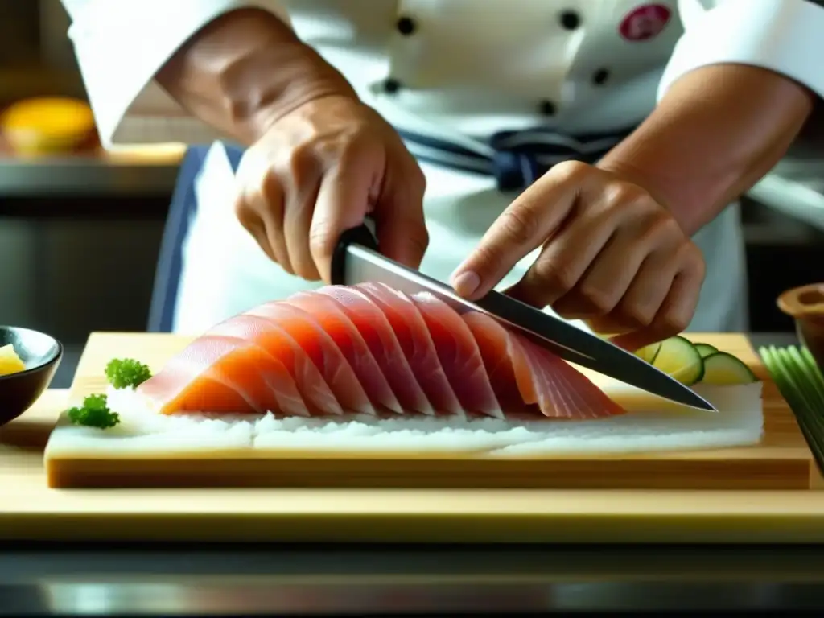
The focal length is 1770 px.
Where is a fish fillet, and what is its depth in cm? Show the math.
Position in the image: (372, 363)
Edge pixels: (144, 382), (622, 409)
Size in the image = sqrt((622 - 144)^2 + (409 - 382)^2) = 479 px
Physical size ≈ 25.3 cm
Depth = focal length * physical size / size in the image = 1770 * 25.3 / 479 = 93.5 cm
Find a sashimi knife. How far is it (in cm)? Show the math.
Position in the image: (509, 314)
Edge pixels: (338, 248), (714, 409)
Size in the image = sqrt((714 - 338)^2 + (409 - 248)^2) = 409 px
Physical size ≈ 21.8 cm
Depth = focal length * physical size / size in the image = 1770 * 21.8 / 409 = 94.3 cm
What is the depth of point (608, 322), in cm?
97.8
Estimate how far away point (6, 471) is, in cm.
88.3
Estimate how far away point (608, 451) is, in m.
0.892
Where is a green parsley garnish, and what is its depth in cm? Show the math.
Position in the image: (94, 413)
Edge pixels: (68, 412), (119, 415)
Size in the image = sqrt((119 - 68)^2 + (415 - 412)^2) = 51 px
Physical size ≈ 2.6 cm
Depth = focal length * physical size / size in the image = 1770 * 2.6 / 51 = 90.2 cm
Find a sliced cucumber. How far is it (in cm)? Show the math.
Position in the image: (726, 371)
Edge pixels: (704, 366), (757, 377)
Size in the image = sqrt((757 - 704)^2 + (377 - 366)^2) = 54 px
Physical size ≈ 3.1 cm
Depth = focal length * physical size / size in the image = 1770 * 3.1 / 54 = 101.6 cm
